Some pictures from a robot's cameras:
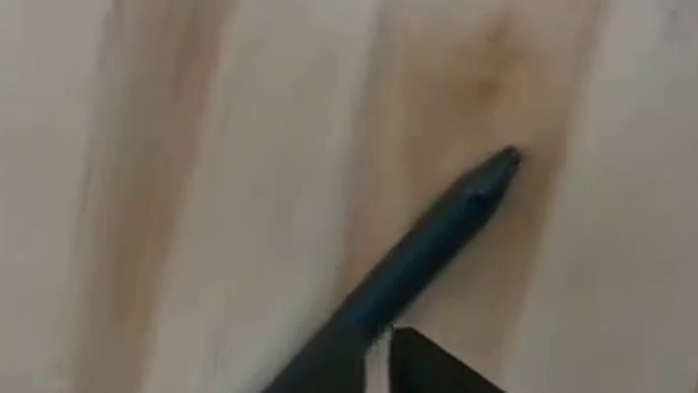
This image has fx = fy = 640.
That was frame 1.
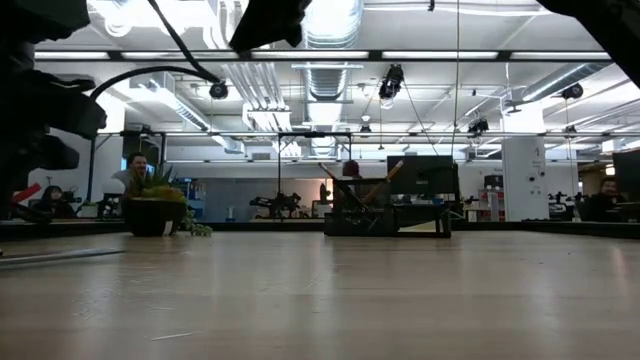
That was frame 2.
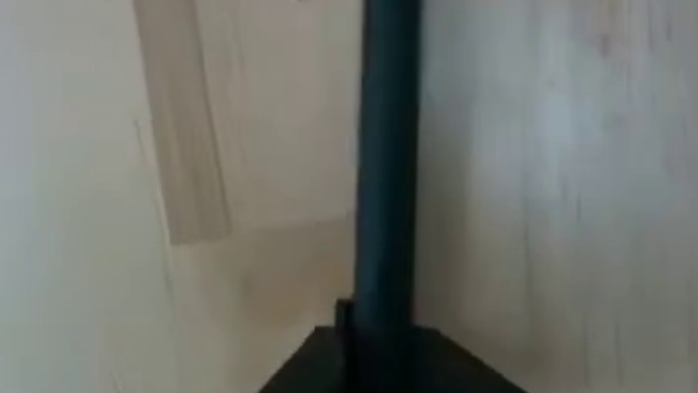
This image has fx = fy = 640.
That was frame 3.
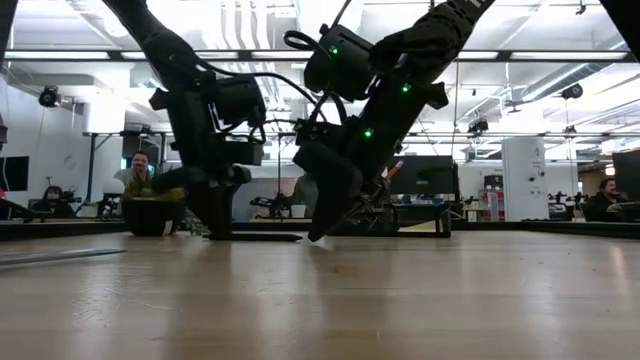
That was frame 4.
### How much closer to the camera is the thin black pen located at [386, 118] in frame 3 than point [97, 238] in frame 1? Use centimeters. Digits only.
2.2

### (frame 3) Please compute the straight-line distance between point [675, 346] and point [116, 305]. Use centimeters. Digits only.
8.8

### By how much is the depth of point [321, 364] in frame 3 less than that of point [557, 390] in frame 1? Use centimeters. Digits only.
4.9

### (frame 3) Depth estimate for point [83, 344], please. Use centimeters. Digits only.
10.2

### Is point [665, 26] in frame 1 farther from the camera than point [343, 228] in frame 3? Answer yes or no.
Yes

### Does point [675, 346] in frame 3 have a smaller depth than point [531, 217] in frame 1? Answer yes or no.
Yes

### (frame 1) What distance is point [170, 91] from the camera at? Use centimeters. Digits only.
11.2

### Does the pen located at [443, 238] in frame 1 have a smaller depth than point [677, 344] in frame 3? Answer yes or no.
No

